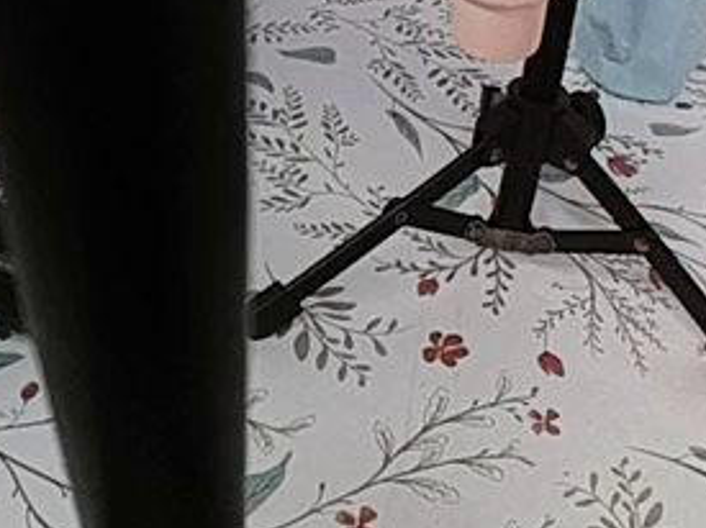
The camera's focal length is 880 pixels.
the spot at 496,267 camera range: 35cm.
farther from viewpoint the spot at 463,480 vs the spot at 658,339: The spot at 658,339.
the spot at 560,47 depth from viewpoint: 28cm.
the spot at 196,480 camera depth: 5cm.
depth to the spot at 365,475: 27cm.
